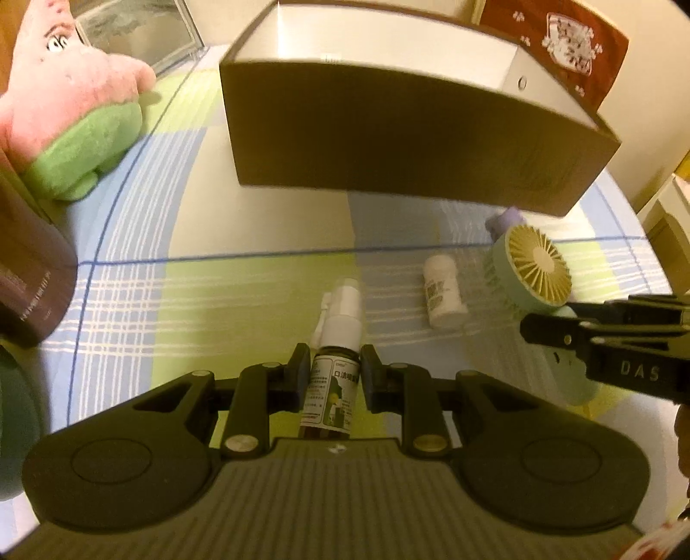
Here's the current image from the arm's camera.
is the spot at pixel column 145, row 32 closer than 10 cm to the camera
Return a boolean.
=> false
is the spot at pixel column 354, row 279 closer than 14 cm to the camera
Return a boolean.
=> false
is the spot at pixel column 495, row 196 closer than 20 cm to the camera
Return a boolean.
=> false
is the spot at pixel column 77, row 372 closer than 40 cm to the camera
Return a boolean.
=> true
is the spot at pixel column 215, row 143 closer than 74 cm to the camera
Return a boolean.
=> true
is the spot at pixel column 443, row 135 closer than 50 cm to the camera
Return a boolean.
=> true
